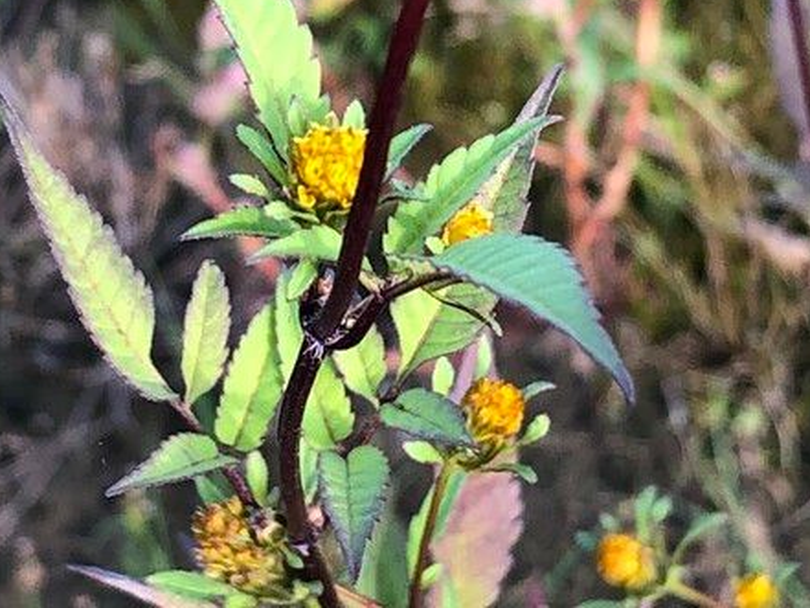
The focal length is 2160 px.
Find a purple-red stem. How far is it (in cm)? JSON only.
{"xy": [416, 11], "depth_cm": 20.9}
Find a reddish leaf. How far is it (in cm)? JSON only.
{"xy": [478, 540], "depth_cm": 29.9}
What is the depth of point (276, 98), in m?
0.234
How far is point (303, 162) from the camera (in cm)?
23.0
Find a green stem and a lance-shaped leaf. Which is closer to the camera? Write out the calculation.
Green stem: pixel (428, 533), depth ~ 27.0 cm
Lance-shaped leaf: pixel (94, 270), depth ~ 24.4 cm
Compare the depths: 24.4 < 27.0
Closer: lance-shaped leaf
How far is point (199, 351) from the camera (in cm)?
25.6
